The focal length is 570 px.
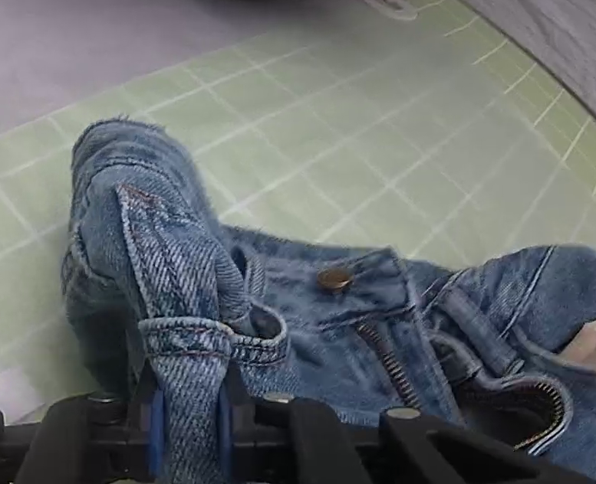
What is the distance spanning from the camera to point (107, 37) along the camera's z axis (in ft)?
1.056

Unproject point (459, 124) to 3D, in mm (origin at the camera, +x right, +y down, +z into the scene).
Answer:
(122, -85, 408)

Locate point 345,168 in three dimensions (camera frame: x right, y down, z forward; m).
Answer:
(0.028, -0.042, 0.330)

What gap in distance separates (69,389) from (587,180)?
43.0 cm

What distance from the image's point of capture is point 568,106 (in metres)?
0.514

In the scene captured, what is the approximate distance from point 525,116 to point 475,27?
12.9 cm

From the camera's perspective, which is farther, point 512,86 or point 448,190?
point 512,86

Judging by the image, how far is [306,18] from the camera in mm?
416

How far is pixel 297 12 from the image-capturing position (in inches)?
16.34

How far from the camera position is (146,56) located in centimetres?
32.5

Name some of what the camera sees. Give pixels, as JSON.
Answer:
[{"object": "jeans", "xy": [463, 354]}]

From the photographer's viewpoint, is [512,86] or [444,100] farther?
[512,86]

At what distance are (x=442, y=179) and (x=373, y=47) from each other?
133 mm

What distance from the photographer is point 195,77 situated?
1.076 ft

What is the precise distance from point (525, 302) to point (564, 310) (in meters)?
0.026

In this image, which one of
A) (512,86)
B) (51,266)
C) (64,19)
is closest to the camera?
(51,266)

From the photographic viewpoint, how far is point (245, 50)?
1.191ft

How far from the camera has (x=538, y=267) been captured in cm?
27.3
